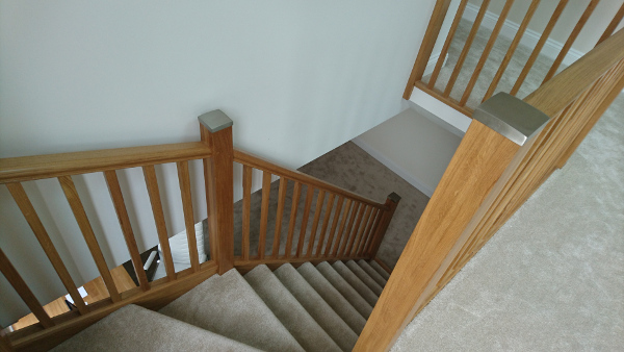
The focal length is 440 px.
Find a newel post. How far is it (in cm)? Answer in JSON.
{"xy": [218, 187], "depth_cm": 226.2}
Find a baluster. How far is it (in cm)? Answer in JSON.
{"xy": [46, 243], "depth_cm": 177.9}
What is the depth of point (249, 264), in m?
2.958
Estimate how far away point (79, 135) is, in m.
1.766
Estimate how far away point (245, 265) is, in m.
2.942
